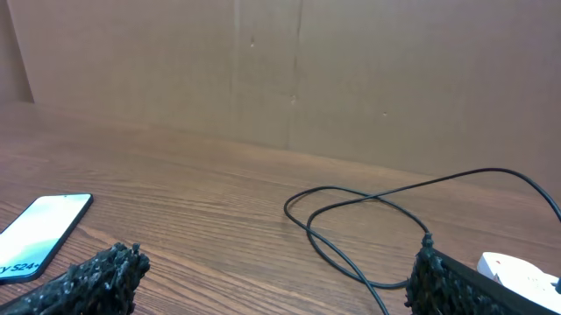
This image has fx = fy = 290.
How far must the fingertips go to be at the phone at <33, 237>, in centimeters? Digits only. 39.5
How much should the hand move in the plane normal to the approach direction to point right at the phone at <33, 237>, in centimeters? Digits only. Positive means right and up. -30.0, -16.3
